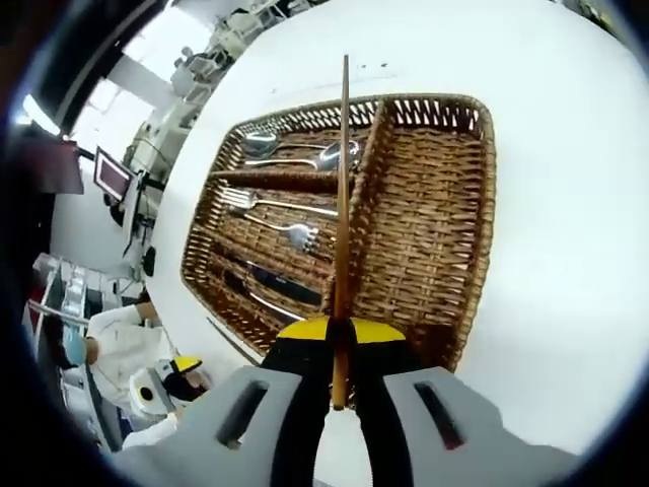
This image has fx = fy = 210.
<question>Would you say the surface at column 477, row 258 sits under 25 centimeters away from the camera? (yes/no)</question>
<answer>Yes.</answer>
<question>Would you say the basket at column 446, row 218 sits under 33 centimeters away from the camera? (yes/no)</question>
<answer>Yes.</answer>
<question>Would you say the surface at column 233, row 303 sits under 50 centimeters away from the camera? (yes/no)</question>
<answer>Yes.</answer>
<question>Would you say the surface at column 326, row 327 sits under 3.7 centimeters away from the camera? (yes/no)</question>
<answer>No.</answer>
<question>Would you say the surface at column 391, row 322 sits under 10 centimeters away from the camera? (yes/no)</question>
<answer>No.</answer>
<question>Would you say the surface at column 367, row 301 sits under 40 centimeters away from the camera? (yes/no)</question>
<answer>Yes.</answer>
